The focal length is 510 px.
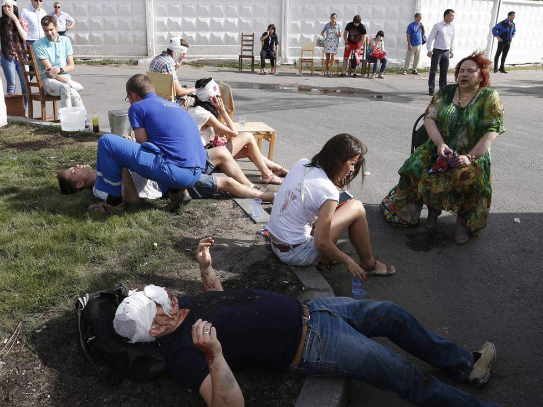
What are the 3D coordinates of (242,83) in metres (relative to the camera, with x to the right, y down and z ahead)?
(-0.75, -3.16, 13.55)

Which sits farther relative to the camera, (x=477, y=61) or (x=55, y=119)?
(x=55, y=119)

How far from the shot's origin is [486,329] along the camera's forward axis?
10.6 ft

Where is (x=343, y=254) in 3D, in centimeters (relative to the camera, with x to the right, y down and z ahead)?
(48, 34, 337)

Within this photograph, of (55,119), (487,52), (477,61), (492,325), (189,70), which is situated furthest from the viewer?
(487,52)

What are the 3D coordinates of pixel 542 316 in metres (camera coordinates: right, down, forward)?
(1.81, 0.76, 3.34)

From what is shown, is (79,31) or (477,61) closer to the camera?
(477,61)

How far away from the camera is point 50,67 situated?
316 inches

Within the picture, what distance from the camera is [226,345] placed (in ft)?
8.14

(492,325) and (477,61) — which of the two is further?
(477,61)

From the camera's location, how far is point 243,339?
8.16 feet

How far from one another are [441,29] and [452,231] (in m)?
8.07

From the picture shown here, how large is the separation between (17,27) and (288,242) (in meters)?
7.43

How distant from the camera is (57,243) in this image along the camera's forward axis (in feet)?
13.0

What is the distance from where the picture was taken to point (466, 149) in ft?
14.6

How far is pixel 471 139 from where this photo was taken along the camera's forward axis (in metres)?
4.43

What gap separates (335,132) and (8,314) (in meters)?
5.99

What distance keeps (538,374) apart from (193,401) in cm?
191

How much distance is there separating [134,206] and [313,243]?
2015mm

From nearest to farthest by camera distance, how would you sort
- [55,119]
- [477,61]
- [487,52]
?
1. [477,61]
2. [55,119]
3. [487,52]

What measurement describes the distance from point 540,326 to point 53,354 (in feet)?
9.73

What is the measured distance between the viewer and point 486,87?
4407mm

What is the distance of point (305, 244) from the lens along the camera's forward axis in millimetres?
3651
